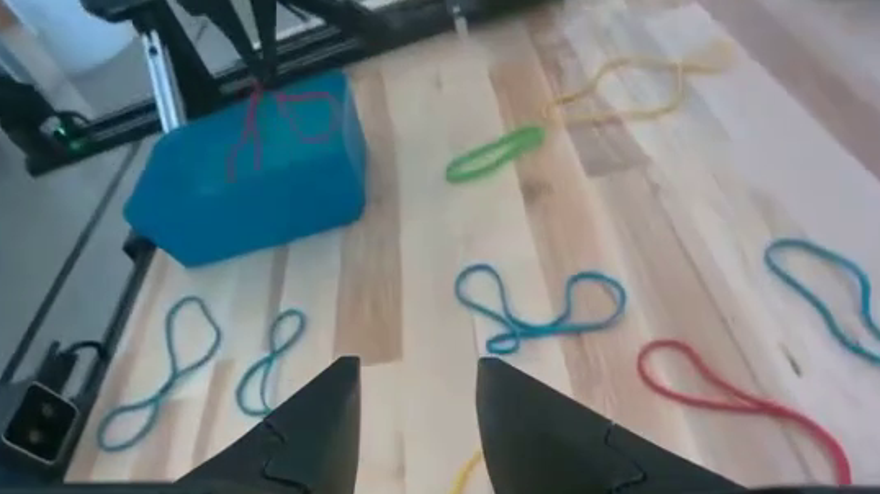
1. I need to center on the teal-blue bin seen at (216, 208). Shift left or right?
left
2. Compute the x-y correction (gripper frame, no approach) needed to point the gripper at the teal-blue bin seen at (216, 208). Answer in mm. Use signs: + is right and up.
[-125, -30]
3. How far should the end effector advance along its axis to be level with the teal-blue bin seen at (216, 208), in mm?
290
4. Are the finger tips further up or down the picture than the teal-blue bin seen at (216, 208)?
down
